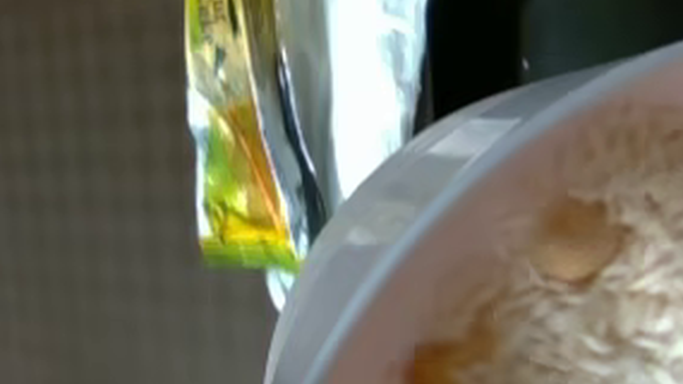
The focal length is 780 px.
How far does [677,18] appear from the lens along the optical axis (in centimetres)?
20.3

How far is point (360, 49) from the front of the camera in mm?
224

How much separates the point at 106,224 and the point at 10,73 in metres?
0.086

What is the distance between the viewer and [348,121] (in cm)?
23.0

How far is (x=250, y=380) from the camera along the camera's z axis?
28.9cm

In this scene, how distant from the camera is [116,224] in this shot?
1.030 feet

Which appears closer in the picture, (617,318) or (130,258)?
(617,318)

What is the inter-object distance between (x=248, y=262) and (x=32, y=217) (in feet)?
0.457

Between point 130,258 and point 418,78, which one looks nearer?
point 418,78

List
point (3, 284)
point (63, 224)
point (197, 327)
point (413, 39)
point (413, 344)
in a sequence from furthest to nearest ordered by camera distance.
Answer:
point (3, 284)
point (63, 224)
point (197, 327)
point (413, 39)
point (413, 344)

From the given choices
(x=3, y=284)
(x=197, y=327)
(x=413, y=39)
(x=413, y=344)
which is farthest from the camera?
(x=3, y=284)

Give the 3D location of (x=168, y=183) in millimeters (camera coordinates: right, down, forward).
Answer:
(-67, -3, 295)

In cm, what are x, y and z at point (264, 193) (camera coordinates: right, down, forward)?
(-2.5, 0.0, 24.4)

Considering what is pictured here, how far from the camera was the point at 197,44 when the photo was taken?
240 mm

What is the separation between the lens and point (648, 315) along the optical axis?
13.8 centimetres

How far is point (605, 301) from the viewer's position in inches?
5.43

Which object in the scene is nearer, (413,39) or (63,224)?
(413,39)

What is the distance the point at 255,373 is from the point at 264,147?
0.095 meters

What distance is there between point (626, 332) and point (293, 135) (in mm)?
127

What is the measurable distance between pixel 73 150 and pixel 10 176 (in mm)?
46

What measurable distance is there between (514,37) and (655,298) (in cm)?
10.4

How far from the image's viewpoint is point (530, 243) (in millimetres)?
132

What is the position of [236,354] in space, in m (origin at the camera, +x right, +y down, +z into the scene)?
(-0.040, 0.061, 0.291)
